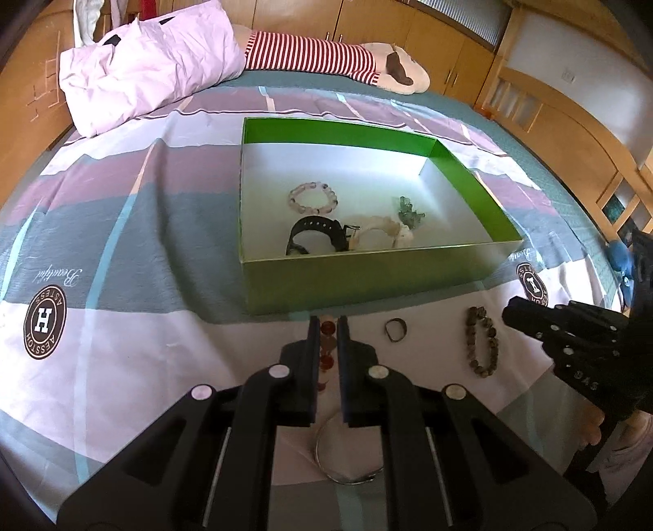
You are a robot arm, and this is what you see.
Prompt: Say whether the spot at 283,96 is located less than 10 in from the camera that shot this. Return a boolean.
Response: False

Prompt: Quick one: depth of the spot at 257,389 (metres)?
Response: 0.068 m from the camera.

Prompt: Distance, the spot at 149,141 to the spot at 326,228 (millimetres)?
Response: Straight line: 352 mm.

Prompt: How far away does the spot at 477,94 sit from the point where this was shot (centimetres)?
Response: Maybe 118.7 cm.

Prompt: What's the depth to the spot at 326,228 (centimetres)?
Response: 24.3 cm, roughly.

